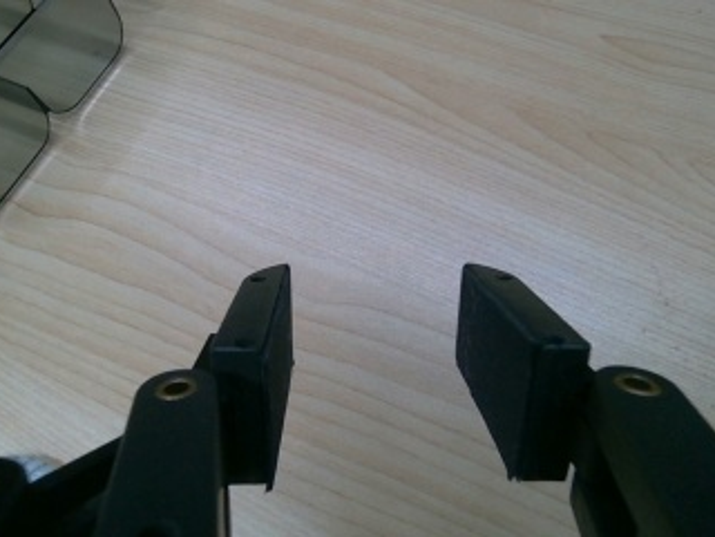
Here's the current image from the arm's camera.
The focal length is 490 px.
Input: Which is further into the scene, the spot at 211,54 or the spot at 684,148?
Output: The spot at 211,54.
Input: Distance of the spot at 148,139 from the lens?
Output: 22 centimeters.
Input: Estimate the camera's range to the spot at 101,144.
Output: 22 centimeters.
